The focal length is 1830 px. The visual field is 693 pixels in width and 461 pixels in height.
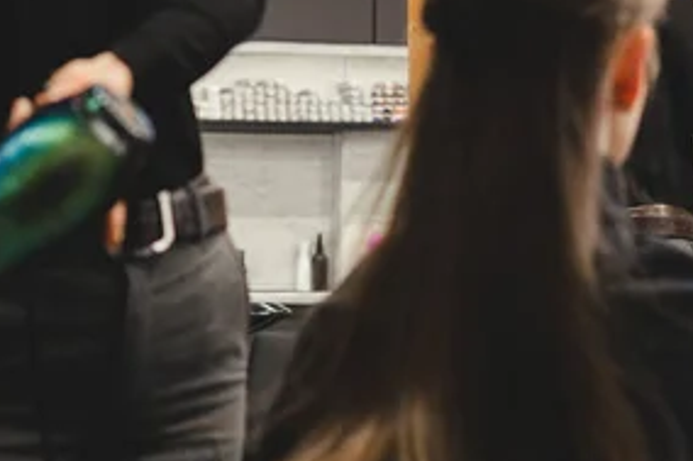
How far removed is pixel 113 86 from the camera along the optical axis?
1213 millimetres

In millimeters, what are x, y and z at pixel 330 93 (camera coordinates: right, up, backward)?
(-64, 552, -7367)

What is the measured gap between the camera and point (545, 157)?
1133 mm

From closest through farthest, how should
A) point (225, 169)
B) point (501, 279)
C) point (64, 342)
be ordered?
point (501, 279) → point (64, 342) → point (225, 169)

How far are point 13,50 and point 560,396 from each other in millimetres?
508

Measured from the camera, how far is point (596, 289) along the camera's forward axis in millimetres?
1143

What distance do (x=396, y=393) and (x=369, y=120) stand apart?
6.20 meters

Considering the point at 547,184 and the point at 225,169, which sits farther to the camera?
the point at 225,169

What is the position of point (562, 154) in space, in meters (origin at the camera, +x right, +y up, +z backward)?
(0.13, 0.05, -1.13)

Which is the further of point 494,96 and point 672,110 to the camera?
point 672,110

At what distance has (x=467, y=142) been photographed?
3.76ft

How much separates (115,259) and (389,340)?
281 mm

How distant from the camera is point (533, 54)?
1.16 metres

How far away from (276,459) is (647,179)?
1.78 metres

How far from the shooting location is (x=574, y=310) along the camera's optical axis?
111 centimetres

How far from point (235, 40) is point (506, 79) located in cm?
28

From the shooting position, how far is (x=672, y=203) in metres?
2.98

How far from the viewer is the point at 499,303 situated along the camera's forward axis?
1105mm

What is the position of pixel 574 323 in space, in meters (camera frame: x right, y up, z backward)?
(0.14, -0.06, -1.10)

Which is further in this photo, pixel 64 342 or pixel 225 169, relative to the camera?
pixel 225 169

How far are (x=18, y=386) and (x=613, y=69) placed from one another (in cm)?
48

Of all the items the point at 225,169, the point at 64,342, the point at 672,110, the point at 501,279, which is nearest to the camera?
the point at 501,279

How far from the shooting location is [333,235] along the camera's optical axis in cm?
745
